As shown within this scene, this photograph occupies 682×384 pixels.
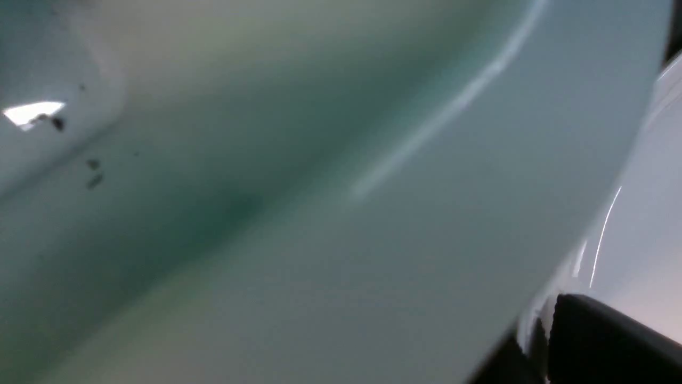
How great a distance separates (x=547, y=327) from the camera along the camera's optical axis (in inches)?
4.47

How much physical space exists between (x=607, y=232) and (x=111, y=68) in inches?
5.55

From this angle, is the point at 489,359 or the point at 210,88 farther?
the point at 210,88

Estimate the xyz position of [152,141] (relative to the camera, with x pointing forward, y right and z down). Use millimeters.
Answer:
(112, -44, -13)

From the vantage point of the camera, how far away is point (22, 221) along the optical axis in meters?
0.101

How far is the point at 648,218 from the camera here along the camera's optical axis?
5.92 inches

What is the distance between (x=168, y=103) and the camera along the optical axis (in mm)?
112

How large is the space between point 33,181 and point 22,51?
2.6 centimetres

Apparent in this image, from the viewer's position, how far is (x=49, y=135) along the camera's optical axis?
0.330 ft

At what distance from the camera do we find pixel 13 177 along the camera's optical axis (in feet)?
0.325

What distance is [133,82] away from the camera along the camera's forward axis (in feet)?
0.353

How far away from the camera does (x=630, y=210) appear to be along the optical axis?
148 mm

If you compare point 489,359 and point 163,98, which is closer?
point 489,359

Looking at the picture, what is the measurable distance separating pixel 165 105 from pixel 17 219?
0.127 ft

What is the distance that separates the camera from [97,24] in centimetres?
10.3

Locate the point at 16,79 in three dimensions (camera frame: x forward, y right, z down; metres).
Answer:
(0.096, -0.065, -0.024)

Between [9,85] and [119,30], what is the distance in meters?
0.024

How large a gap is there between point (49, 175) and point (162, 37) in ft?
0.126

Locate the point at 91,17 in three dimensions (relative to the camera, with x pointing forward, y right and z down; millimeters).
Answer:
(102, -53, -38)
